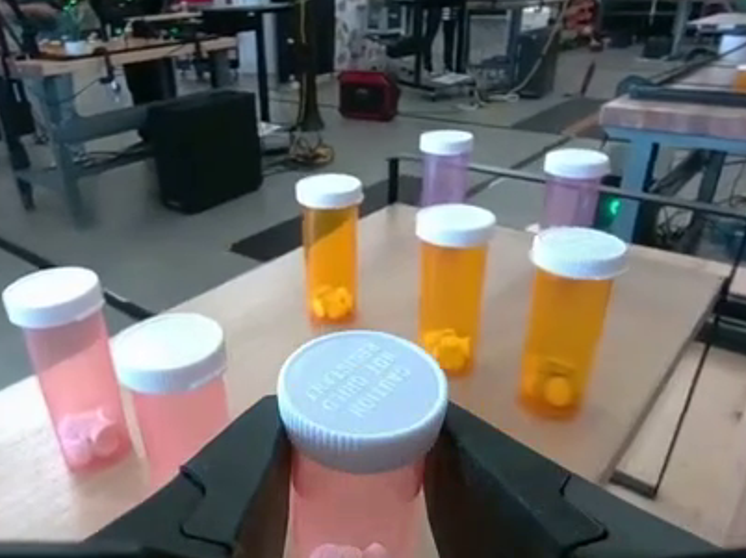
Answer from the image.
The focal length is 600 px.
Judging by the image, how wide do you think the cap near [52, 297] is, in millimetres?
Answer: 26 mm.
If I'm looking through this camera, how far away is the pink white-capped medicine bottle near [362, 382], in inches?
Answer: 3.8 in.
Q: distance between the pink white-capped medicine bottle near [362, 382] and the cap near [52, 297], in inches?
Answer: 4.4 in.
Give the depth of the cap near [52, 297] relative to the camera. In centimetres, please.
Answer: 17.1 cm.
